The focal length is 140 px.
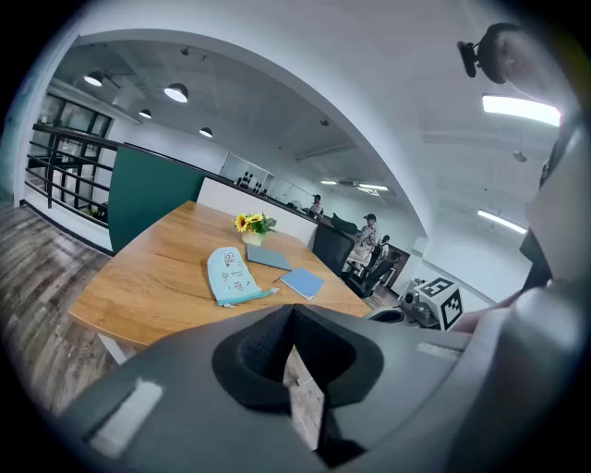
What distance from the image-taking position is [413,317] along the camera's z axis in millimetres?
176

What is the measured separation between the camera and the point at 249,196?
1045mm

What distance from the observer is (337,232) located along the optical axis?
1.489m

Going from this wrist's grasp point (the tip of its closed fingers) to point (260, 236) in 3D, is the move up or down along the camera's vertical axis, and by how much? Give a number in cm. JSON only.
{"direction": "up", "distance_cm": 4.8}

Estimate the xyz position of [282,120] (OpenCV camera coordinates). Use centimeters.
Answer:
(-36.3, -309.7, 312.4)

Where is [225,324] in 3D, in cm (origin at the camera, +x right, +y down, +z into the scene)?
(-4.3, 5.5, 7.1)

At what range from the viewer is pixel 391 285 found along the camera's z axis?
3800 millimetres

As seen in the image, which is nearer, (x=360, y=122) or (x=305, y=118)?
(x=360, y=122)

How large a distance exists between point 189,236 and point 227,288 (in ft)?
1.101

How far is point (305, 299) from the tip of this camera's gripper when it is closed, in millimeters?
417

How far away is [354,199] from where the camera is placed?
519.8 centimetres

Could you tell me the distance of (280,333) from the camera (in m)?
0.086

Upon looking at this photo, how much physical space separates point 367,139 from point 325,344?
199.8 centimetres

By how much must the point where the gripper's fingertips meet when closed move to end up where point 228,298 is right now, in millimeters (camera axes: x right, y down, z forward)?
(-175, 106, 201)

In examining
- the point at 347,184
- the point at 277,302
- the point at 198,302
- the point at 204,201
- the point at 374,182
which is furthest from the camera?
the point at 347,184

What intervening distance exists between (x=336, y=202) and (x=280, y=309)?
5769mm

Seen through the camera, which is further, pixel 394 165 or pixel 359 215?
pixel 359 215

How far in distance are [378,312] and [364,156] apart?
423.5 centimetres

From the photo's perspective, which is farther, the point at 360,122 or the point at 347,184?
the point at 347,184

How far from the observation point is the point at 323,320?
7.8 centimetres

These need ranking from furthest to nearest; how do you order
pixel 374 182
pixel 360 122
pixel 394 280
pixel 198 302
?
pixel 374 182 → pixel 394 280 → pixel 360 122 → pixel 198 302

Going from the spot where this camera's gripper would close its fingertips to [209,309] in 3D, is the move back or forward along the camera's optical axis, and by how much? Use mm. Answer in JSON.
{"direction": "forward", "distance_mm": 159}

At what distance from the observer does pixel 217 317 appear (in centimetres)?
26.1

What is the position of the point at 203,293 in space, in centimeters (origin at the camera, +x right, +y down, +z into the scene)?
(-23.2, 14.8, 30.0)

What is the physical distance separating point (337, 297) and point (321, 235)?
87.5 cm

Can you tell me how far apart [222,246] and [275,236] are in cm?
52.0

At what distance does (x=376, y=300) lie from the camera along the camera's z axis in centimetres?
285.2
